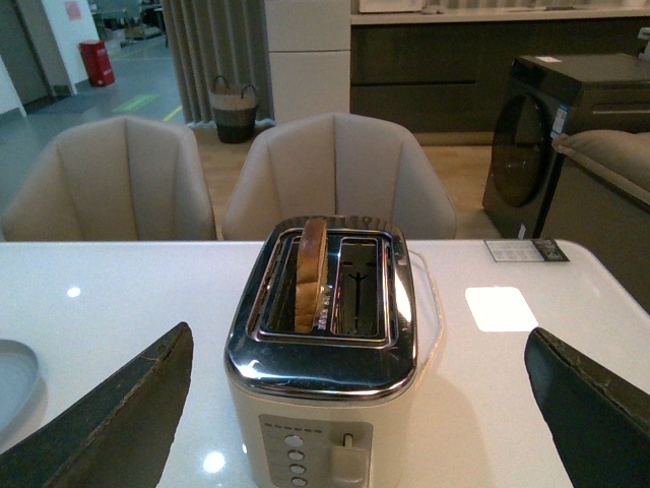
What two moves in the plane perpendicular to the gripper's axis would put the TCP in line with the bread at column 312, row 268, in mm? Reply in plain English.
To center the bread at column 312, row 268 on the tool axis, the gripper moves 20 millimetres left and 119 millimetres down.
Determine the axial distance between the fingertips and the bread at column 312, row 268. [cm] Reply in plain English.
Moving straight along its axis, the tool tip reaches the level of the bread at column 312, row 268 after 21.6 centimetres.
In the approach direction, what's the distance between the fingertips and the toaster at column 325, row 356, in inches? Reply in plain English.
The axial distance from the jaws to the toaster at column 325, row 356 is 5.6 inches.
